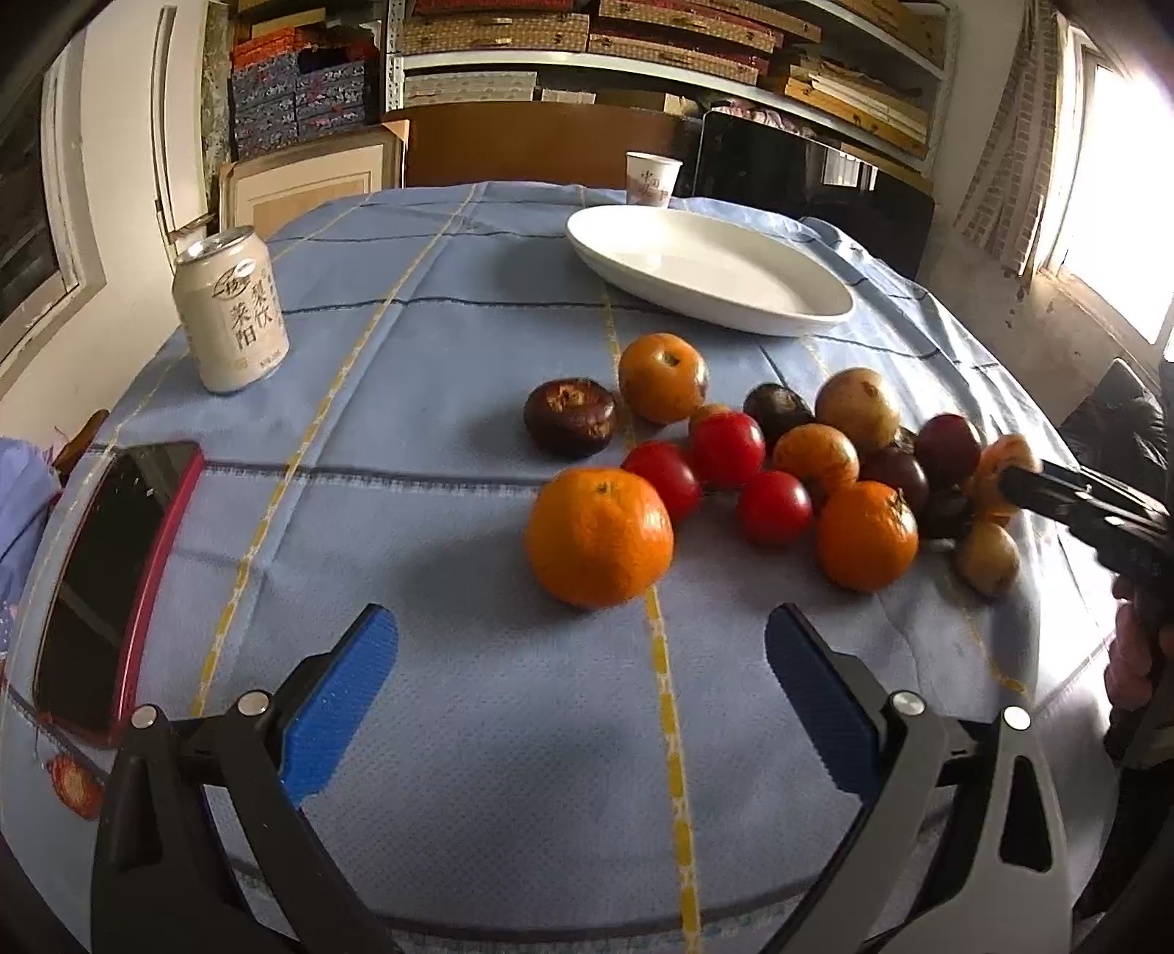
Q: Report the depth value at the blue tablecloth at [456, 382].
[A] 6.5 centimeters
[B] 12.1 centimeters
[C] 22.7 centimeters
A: [C]
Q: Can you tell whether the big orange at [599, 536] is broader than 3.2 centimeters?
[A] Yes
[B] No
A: [A]
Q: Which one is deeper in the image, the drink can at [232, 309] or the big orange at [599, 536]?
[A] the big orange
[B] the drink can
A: [B]
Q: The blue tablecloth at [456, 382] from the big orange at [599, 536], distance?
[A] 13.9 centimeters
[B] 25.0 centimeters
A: [A]
